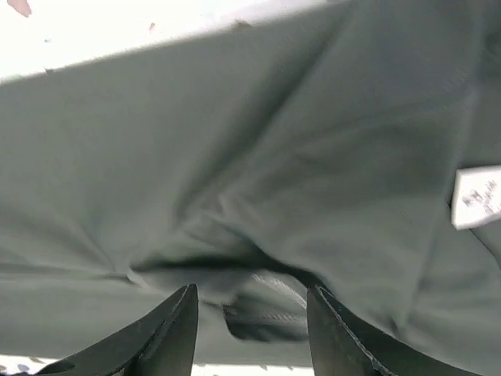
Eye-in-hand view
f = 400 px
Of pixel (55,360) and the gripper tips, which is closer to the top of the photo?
The gripper tips
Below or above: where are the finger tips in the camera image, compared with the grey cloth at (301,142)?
Below
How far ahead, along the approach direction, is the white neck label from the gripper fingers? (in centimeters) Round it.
4 centimetres
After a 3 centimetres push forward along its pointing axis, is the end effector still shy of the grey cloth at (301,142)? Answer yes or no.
Yes
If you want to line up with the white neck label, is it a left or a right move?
Right
